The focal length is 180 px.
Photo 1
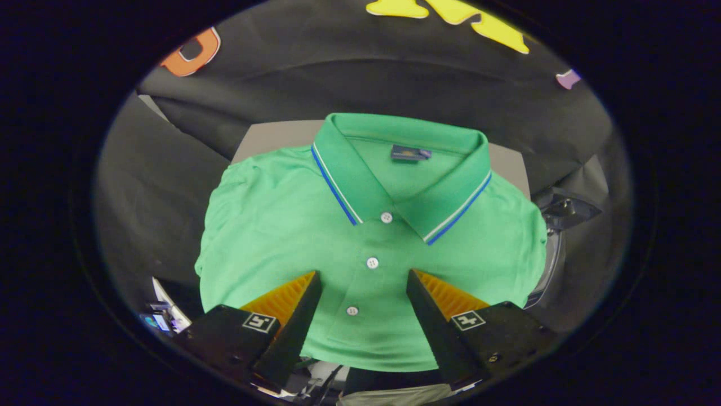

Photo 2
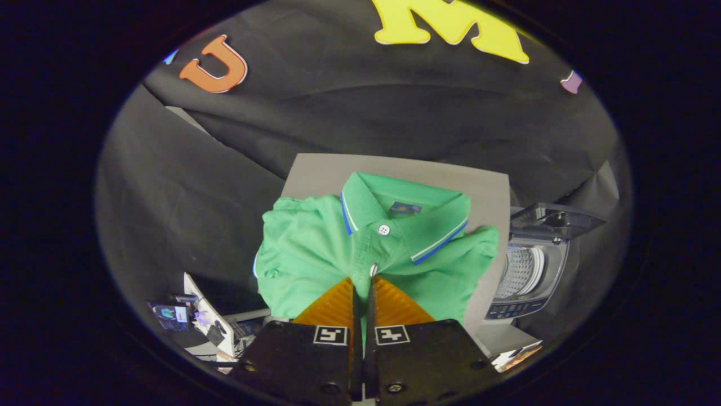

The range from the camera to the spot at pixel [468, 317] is 6.4 in.
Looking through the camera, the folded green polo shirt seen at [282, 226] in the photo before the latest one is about 5.3 in away.
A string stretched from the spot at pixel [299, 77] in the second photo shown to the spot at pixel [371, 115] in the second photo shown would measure 11.7 in.
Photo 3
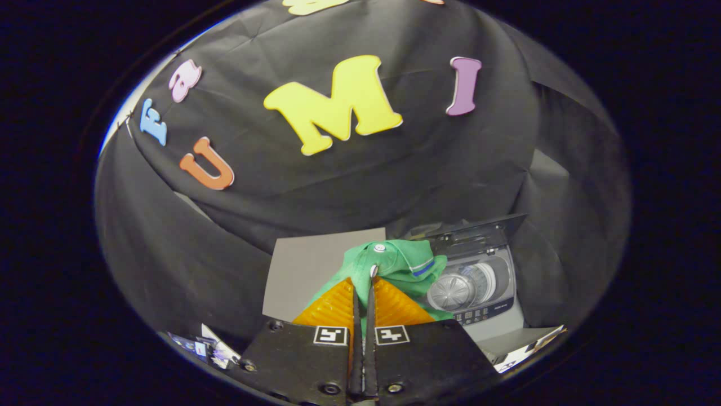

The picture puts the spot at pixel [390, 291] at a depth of 4.3 in.
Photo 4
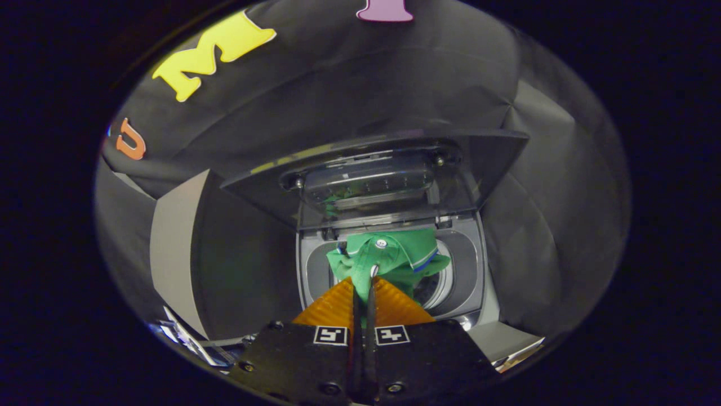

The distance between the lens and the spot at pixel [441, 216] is 13.5 in.
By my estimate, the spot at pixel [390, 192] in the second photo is 8.0 in from the camera.
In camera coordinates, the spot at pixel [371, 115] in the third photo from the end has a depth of 22.1 in.
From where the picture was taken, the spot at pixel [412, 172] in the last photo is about 7.2 in away.
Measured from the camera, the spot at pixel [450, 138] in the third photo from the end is 25.9 in away.
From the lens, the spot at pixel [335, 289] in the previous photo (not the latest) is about 4.5 in away.
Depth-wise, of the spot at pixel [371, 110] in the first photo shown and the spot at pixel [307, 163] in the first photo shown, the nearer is the spot at pixel [307, 163] in the first photo shown.
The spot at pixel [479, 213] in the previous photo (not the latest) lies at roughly 39.5 in from the camera.
